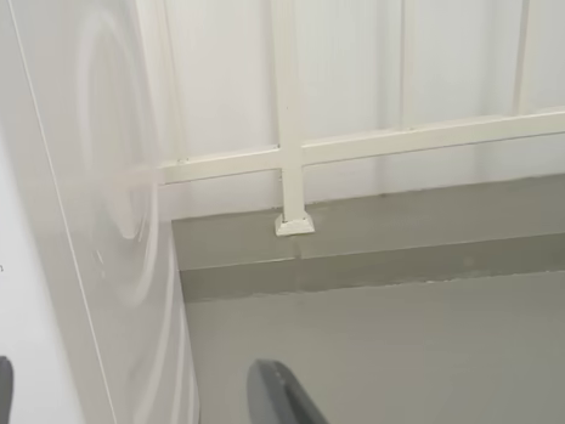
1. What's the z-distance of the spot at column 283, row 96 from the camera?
1175 mm
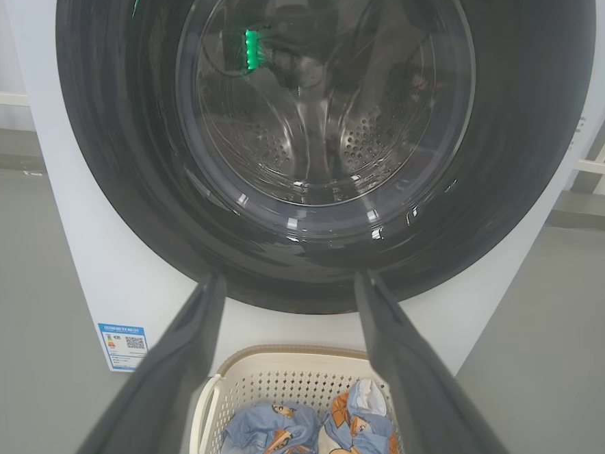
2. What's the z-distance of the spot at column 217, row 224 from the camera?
397 mm
